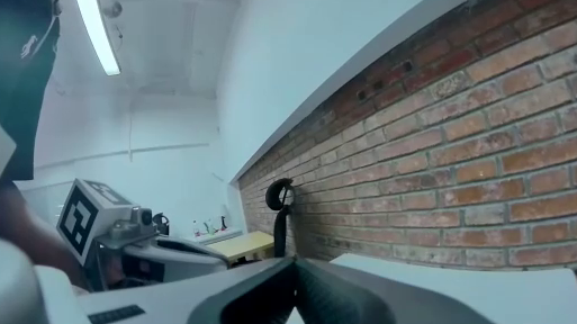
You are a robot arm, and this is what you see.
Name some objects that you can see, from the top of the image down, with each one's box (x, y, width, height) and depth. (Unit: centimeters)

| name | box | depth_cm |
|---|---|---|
| black headphones | [152, 213, 18, 22] | 162.0 |
| yellow wooden table | [207, 232, 67, 30] | 123.6 |

